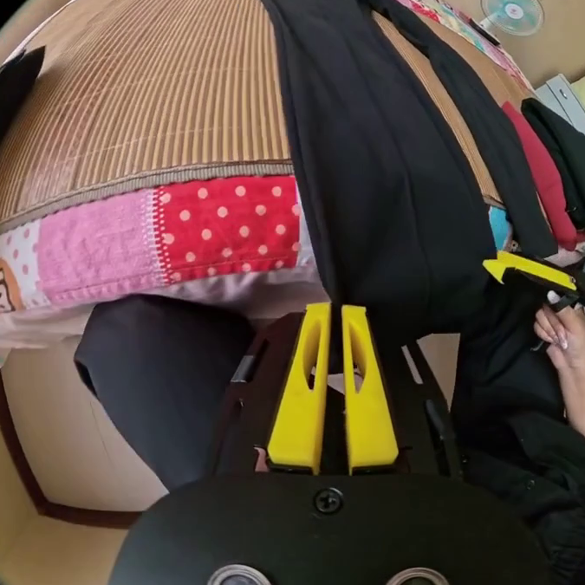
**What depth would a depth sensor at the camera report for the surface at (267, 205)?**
227 millimeters

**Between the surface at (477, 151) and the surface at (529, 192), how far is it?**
136 millimeters

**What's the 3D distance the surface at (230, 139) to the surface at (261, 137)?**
31 millimeters

